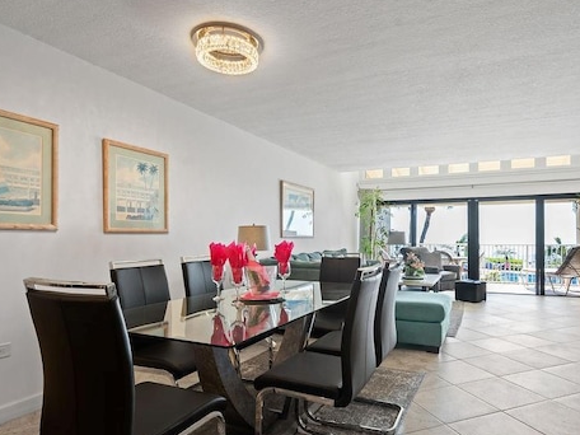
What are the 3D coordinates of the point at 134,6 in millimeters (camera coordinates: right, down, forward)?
(-871, -1193, 2296)

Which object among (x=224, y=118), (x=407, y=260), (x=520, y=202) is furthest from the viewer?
(x=520, y=202)

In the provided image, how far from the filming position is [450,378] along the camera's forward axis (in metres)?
2.85

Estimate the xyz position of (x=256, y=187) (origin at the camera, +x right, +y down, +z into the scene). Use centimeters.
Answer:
(-43, -39, 514)

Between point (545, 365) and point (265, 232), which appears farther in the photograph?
point (265, 232)

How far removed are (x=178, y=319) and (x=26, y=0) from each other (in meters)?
1.99

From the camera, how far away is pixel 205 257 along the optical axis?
326 centimetres

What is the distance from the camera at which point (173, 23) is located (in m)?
2.43

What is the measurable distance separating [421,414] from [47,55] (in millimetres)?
3527

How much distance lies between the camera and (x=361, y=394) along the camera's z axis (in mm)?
2610

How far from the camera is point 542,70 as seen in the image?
2.81 metres

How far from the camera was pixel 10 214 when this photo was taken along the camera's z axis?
8.47ft

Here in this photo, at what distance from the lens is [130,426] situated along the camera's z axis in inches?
47.7

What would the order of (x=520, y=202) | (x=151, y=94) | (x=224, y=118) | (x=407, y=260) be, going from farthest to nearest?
(x=520, y=202)
(x=407, y=260)
(x=224, y=118)
(x=151, y=94)

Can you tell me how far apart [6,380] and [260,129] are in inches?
135

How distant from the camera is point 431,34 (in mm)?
2399

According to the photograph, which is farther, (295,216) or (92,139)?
(295,216)

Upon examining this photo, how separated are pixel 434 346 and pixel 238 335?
8.49 feet

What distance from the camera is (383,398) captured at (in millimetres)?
2529

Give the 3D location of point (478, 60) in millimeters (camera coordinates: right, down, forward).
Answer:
(1406, -1160, 2698)

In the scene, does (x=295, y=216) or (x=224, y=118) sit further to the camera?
(x=295, y=216)

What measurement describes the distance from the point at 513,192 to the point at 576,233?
1389mm

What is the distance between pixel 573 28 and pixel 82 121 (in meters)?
3.46
